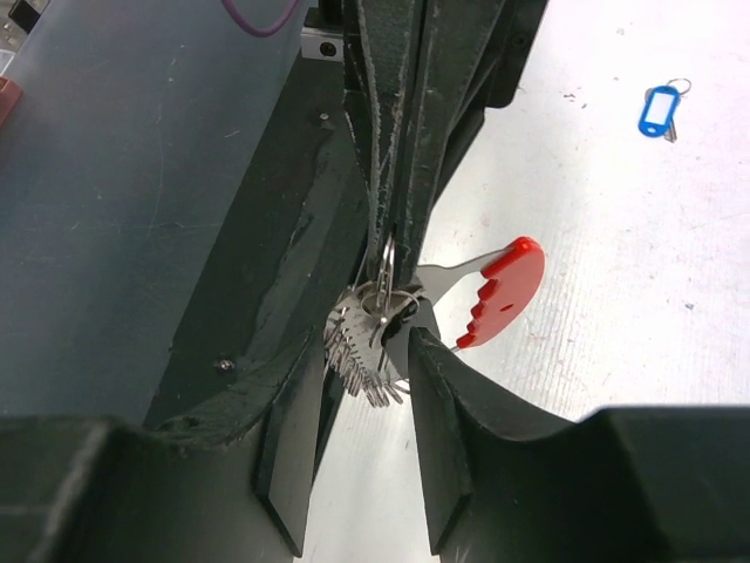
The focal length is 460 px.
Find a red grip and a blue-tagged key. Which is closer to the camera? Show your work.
Red grip: at (517, 278), depth: about 17.6 cm
Blue-tagged key: at (662, 99), depth: about 38.0 cm
Comparison: 17.6 < 38.0
Closer: red grip
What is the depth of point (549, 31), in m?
0.43
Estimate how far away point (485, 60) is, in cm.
14.3
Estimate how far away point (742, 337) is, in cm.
31.2
